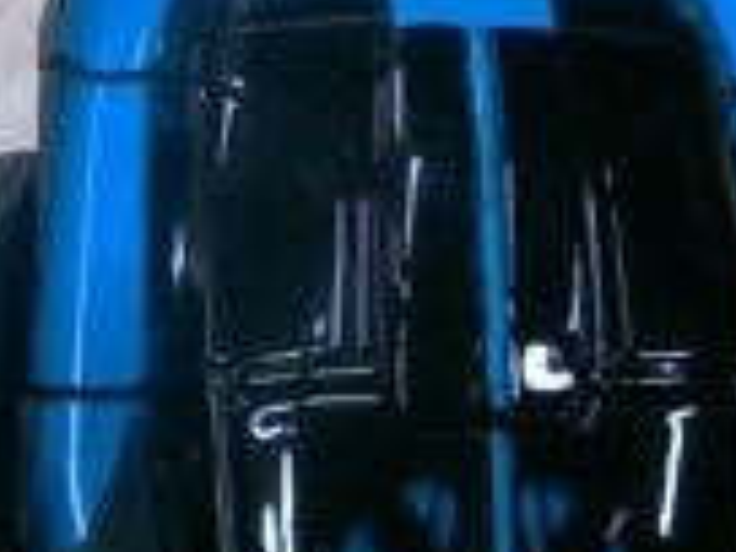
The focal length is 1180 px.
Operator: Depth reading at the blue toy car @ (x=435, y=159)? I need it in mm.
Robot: 75 millimetres
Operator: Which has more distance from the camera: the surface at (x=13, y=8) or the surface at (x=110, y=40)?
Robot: the surface at (x=13, y=8)
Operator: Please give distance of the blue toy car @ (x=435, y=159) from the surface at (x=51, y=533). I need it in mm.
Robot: 33 millimetres
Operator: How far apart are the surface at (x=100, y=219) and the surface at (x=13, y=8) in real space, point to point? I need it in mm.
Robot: 50 millimetres
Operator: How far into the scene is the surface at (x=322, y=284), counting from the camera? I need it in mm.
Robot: 73 millimetres
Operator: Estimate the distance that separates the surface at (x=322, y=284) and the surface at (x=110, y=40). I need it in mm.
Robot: 24 millimetres
